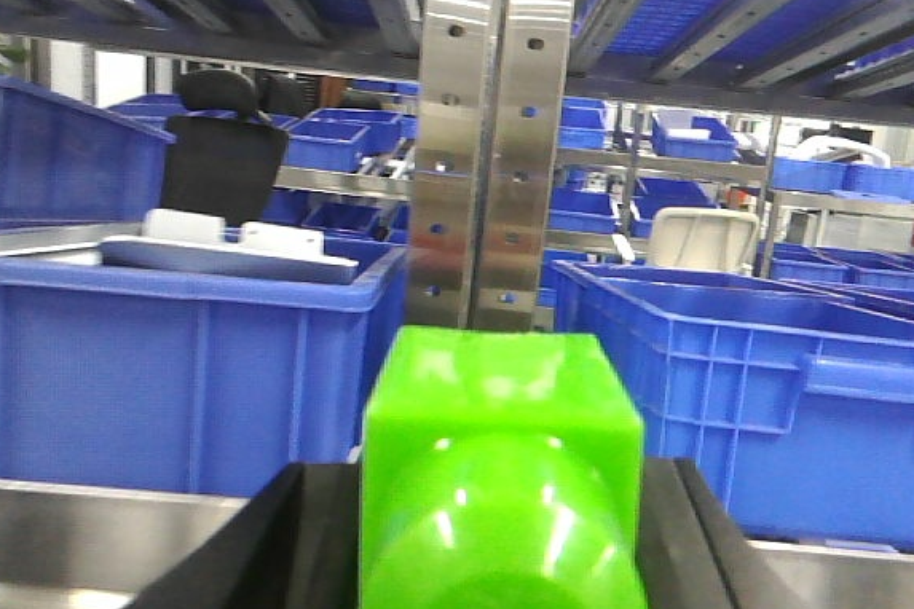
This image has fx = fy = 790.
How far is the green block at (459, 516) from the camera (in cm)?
8.6
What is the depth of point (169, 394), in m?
0.521
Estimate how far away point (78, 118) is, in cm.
89.3
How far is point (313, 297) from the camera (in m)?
0.497
